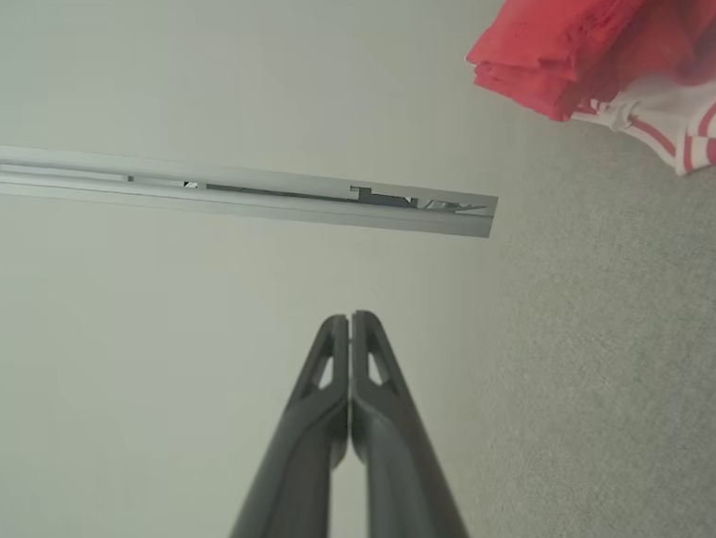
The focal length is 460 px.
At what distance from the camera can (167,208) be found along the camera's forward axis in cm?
75.4

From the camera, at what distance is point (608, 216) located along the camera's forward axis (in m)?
0.265

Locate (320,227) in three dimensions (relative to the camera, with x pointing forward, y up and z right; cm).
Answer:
(77.4, 7.0, -6.4)

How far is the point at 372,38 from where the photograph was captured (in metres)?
0.687

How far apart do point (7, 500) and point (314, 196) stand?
0.884 metres

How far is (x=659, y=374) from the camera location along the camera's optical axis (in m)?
0.202

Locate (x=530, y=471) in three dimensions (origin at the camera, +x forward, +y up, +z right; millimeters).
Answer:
(299, -133, 113)

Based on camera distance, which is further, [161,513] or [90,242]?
[161,513]

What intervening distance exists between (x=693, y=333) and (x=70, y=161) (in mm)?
816

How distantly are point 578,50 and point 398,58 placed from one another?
553mm

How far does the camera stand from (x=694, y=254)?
197mm

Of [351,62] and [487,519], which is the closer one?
[487,519]

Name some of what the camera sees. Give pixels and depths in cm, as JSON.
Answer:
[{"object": "garment", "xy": [647, 15], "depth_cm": 19.6}]

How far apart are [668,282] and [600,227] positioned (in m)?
0.071

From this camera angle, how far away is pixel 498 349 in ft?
1.257

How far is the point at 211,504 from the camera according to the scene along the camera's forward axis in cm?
91.3

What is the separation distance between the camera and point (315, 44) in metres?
0.690

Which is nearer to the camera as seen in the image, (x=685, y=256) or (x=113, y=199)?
(x=685, y=256)
